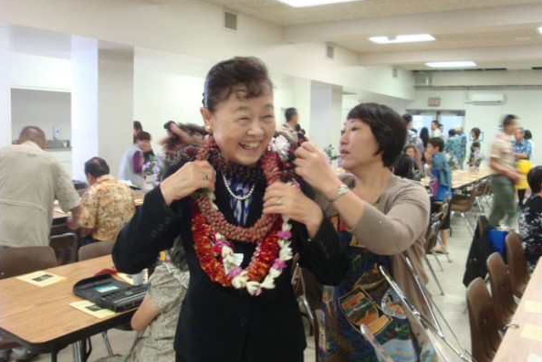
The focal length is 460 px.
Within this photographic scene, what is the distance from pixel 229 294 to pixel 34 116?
8.85 metres

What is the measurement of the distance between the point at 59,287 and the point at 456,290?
4.02 m

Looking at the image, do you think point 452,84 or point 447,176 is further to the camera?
point 452,84

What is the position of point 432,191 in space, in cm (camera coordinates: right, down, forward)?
(224, 15, 638)

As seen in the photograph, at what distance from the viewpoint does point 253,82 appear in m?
1.10

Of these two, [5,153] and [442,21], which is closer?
[5,153]

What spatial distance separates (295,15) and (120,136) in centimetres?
317

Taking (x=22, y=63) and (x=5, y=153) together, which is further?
(x=22, y=63)

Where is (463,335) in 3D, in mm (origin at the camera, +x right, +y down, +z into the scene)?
(1596, 1285, 3817)

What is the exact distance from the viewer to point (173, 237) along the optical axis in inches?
46.3

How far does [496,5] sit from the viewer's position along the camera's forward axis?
6171 millimetres

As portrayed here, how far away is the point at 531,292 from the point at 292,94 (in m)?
11.7

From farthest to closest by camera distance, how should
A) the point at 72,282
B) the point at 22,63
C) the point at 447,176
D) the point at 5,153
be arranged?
the point at 22,63 > the point at 447,176 > the point at 5,153 > the point at 72,282

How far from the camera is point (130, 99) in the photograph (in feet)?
19.3

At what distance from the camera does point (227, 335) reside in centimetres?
109

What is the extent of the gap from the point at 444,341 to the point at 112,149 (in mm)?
5236

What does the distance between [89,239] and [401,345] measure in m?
3.23

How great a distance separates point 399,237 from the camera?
4.01 feet

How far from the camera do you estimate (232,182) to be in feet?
3.82

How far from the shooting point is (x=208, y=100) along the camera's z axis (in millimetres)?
1133

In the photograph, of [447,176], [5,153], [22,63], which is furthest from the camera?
[22,63]

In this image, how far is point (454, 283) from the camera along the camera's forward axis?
510cm

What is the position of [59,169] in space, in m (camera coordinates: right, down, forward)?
(-1.74, -0.09, 3.77)
